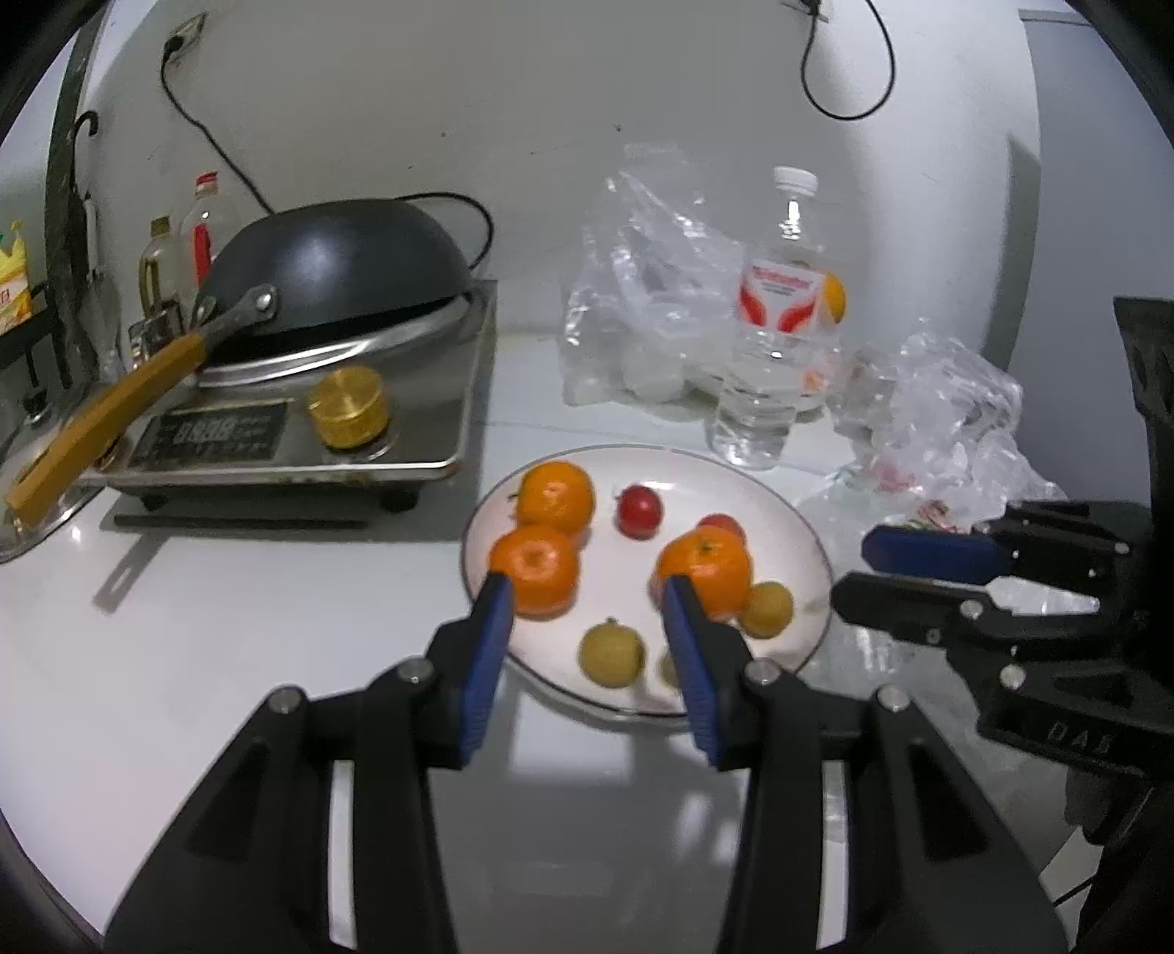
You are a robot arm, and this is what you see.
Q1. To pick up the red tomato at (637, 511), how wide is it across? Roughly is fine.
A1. 25 millimeters

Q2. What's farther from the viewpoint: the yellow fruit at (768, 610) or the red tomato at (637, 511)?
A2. the red tomato

